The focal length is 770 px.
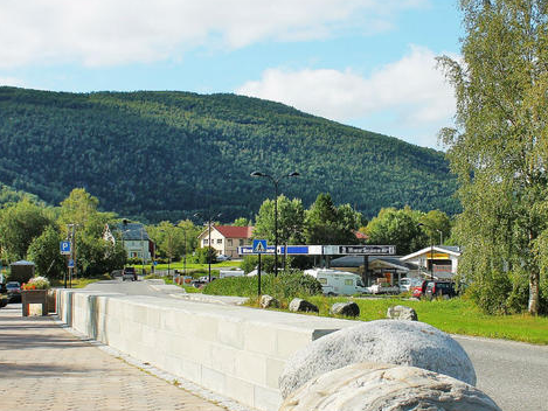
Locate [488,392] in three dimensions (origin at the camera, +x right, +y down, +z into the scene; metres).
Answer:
(2.90, 2.53, 10.12)

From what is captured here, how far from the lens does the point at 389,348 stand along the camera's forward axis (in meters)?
5.84

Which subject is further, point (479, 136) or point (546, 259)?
point (479, 136)

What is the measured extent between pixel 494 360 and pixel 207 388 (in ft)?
22.9

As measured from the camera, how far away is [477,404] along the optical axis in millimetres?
4010

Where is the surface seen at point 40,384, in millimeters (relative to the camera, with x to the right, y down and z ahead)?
(-3020, 2336, 10193)

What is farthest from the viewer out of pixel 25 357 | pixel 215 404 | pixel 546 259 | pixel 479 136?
pixel 479 136

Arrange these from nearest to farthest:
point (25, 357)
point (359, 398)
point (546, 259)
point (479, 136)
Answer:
1. point (359, 398)
2. point (25, 357)
3. point (546, 259)
4. point (479, 136)

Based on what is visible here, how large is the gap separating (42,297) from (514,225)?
17848 millimetres

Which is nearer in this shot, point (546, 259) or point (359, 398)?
point (359, 398)

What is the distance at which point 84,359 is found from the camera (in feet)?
44.3

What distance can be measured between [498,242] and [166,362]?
20.2 m

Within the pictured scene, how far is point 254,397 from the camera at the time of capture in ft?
26.1

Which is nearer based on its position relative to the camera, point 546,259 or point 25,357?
point 25,357

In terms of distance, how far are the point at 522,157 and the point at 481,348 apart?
539 inches

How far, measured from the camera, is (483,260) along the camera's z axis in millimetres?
29270

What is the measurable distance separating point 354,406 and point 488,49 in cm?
2718

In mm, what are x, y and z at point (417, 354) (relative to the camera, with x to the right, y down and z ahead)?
(1099, 1139, 5776)

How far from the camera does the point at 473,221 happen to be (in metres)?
29.7

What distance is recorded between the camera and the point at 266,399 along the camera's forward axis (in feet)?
25.0

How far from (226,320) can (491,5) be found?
24.7 m

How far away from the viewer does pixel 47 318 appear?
1066 inches

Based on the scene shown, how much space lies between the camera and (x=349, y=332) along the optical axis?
619 cm
